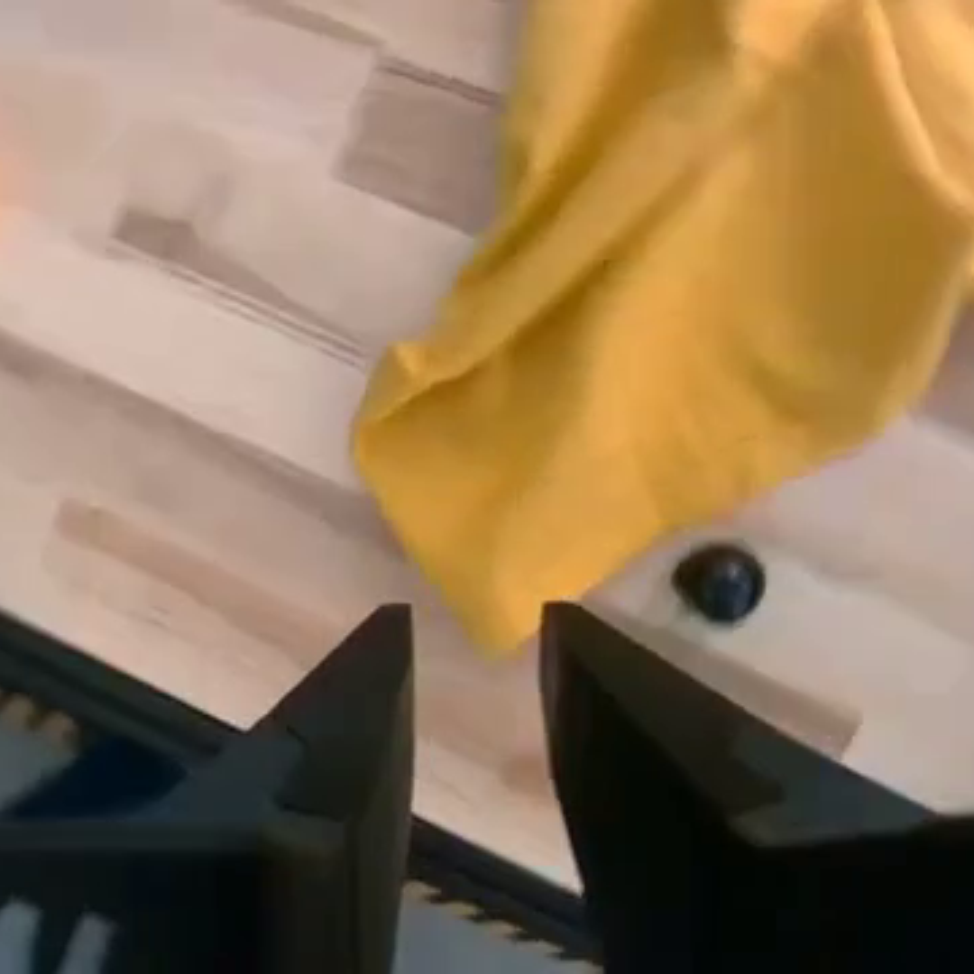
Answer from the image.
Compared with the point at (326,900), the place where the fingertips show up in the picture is higher.
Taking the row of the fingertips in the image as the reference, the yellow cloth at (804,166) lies above it.
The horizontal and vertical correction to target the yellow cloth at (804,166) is 10.0 cm right and 5.4 cm up.
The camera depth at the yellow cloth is 24.1 cm.
